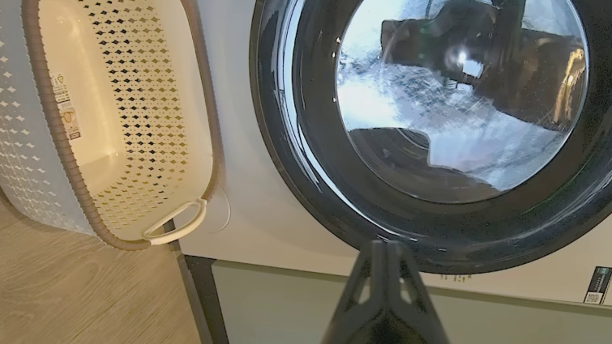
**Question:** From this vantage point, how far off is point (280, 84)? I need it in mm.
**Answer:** 510 mm

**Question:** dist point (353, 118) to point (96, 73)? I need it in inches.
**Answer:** 13.9 in

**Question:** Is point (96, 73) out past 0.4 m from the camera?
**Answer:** Yes

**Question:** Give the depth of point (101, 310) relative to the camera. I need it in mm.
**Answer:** 624 mm

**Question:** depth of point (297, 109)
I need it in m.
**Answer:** 0.516 m

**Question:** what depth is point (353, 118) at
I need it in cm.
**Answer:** 52.4 cm

